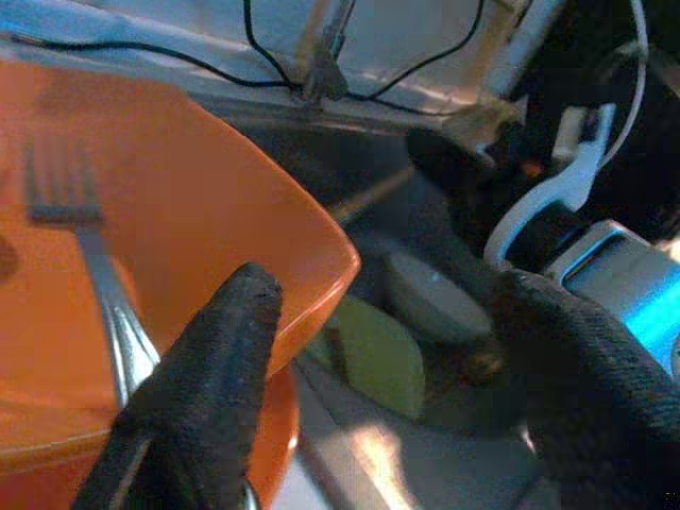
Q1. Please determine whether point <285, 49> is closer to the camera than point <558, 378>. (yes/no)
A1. no

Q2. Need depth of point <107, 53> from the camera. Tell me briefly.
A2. Maybe 14.6 in.

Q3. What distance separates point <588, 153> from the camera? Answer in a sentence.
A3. I'd say 9.2 in.

